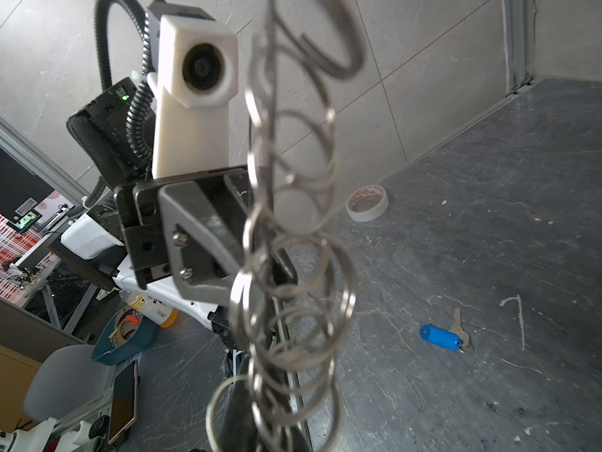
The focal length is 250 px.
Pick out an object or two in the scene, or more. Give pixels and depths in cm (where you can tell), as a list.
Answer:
- rings (291, 234)
- silver blade (458, 316): 39.7 cm

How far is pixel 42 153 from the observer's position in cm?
49.7

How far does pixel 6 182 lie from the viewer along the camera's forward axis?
1.838 ft

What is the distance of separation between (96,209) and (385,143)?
667mm

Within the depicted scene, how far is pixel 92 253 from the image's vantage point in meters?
0.36

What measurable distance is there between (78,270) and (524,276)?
2.222 ft

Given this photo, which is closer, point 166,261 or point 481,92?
point 166,261

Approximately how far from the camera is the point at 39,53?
1.379 feet

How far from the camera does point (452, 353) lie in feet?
1.22

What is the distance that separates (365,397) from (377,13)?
67.0 cm

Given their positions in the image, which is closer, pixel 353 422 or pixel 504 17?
pixel 353 422

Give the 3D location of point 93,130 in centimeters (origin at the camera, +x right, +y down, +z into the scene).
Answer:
(-15.4, -6.7, 16.6)

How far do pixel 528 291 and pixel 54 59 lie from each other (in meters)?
0.87

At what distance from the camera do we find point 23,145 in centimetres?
47.1

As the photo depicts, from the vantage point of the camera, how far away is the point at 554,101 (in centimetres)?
57.9

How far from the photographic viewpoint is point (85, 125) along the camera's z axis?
0.16 metres

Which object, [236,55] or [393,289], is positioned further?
[393,289]

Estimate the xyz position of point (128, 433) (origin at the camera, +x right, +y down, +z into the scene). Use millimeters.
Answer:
(-385, 436, 510)
